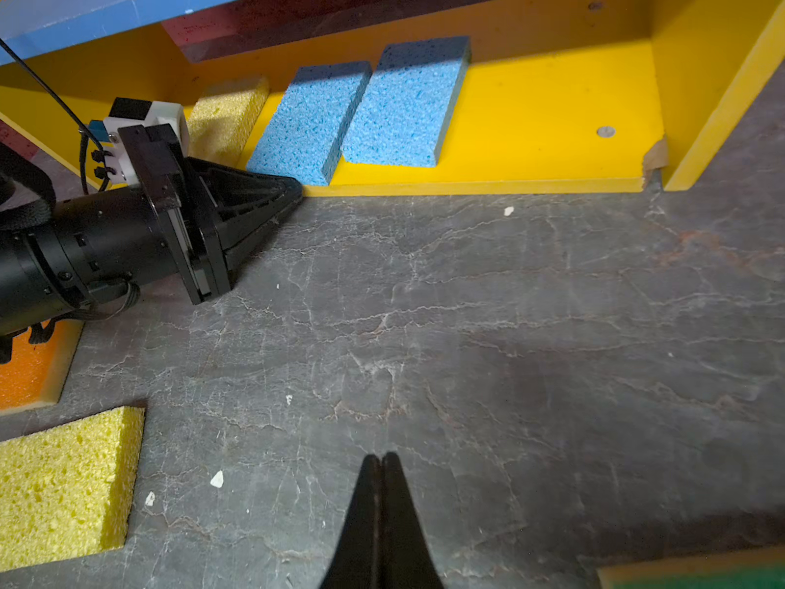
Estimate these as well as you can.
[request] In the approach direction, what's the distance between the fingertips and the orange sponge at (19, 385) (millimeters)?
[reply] about 130 mm
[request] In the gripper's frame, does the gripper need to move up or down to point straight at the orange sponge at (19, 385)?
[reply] down
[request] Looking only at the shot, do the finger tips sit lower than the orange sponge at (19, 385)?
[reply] yes
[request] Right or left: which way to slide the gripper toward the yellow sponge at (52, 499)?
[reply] left
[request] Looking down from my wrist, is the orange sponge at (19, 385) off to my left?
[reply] yes
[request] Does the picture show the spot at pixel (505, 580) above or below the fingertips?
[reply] below
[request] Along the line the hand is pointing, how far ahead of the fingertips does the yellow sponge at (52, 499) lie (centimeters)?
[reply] about 6.5 cm
